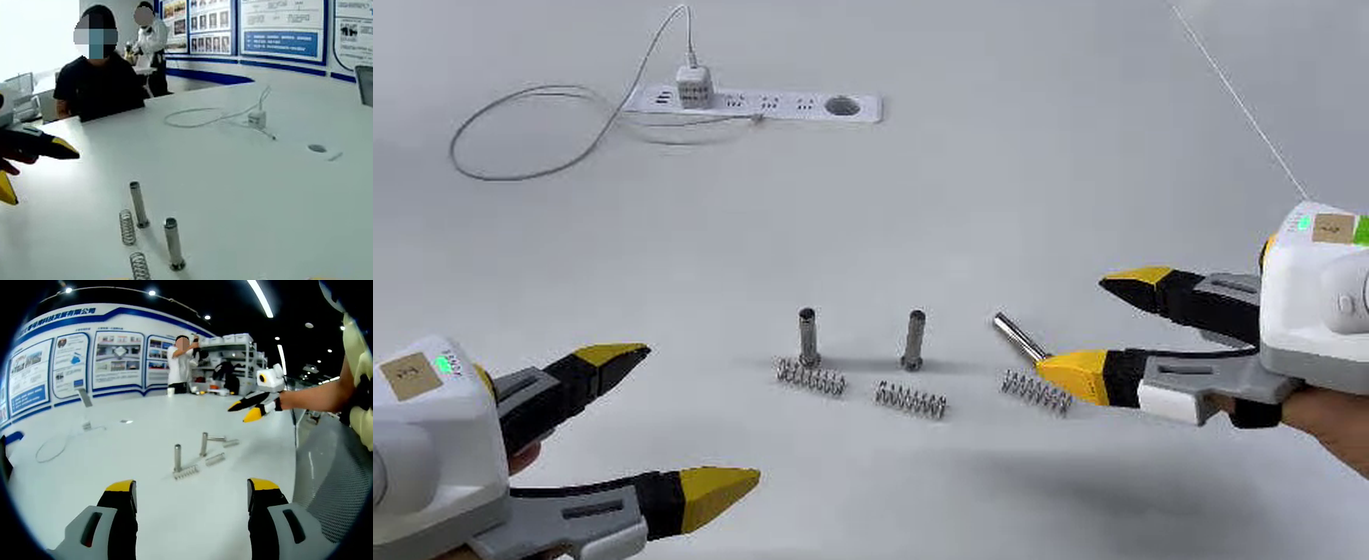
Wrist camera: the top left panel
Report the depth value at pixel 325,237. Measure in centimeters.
Around 23.9 centimeters.
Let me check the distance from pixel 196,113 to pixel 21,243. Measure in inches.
Estimated: 22.5 inches.
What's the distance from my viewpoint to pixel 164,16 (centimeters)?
It's roughly 429.0 centimeters from the lens.
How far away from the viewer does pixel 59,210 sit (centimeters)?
Looks like 32.8 centimeters.
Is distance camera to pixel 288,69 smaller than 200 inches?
yes
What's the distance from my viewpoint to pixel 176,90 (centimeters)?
It's about 450.6 centimeters away.
